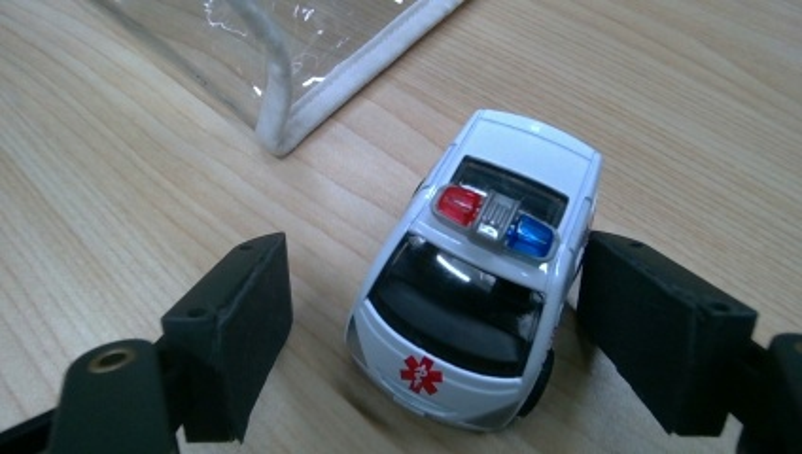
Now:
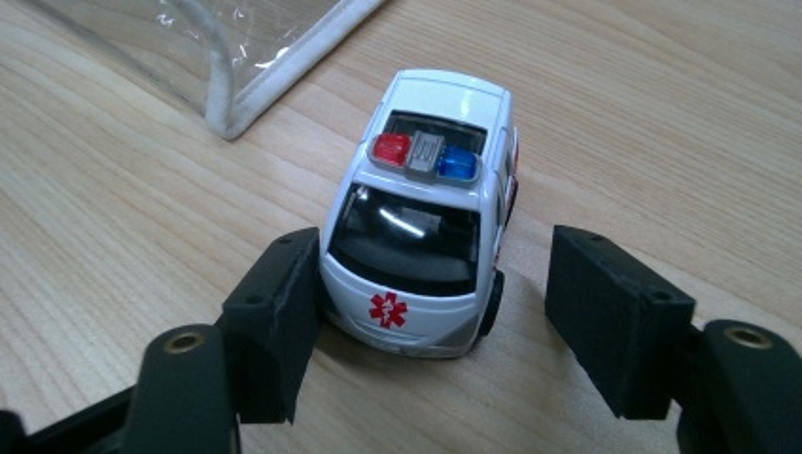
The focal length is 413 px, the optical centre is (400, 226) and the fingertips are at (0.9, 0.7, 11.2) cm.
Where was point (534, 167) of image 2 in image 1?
[606, 215]
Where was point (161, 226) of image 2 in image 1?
[204, 248]
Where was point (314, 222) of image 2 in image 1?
[366, 257]
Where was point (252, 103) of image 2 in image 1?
[305, 118]
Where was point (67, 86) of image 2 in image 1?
[111, 82]
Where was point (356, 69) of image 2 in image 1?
[416, 87]
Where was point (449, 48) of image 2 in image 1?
[515, 71]
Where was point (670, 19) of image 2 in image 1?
[757, 57]
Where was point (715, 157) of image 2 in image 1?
out of view
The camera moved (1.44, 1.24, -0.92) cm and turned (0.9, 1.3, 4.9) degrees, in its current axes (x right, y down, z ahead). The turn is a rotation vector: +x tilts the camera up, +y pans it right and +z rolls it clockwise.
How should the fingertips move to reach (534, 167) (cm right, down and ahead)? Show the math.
Same point in image 1: (606, 215)
Lens distortion: small
With the camera's turn undone = (606, 215) rotated by (-0.9, -1.3, -4.9) degrees = (593, 205)
Shift in x = 593 - 534 = 59 px
Pixels from centre = 593 - 400 = 193 px
Depth = (focal length * move right - pixels from centre * move ahead) / shift = (413 * 1.44 - 193 * (-0.92)) / 59 = (594.72 - (-177.56)) / 59 = 772.28 / 59 = 13.1 cm
Right of the camera = (x - centre x) * depth / focal length = (534 - 400) * 13.1 / 413 = 4.3 cm
Down from the camera = (y - centre y) * depth / focal length = (167 - 226) * 13.1 / 413 = -1.9 cm
From the fingertips = (right, down, depth) - fingertips = (4.3, -1.9, 13.1) - (0.9, 0.7, 11.2) = (3.4, -2.6, 1.9) cm
Between the fingers? no
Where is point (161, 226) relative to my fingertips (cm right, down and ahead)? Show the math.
Same point in image 1: (204, 248)
Lens distortion: small
With the camera's turn undone = (204, 248) rotated by (-0.9, -1.3, -4.9) degrees = (195, 272)
Shift in y = 272 - 226 = 46 px
Pixels from centre = 272 - 226 = 46 px
Depth = (focal length * move down - pixels from centre * move ahead) / shift = (413 * 1.24 - 46 * (-0.92)) / 46 = (512.12 - (-42.32)) / 46 = 554.44 / 46 = 12.1 cm
Right of the camera = (x - centre x) * depth / focal length = (161 - 400) * 12.1 / 413 = -7.0 cm
Down from the camera = (y - centre y) * depth / focal length = (226 - 226) * 12.1 / 413 = 0.0 cm
From the fingertips = (right, down, depth) - fingertips = (-7.0, 0.0, 12.1) - (0.9, 0.7, 11.2) = (-7.9, -0.7, 0.9) cm
Between the fingers? no
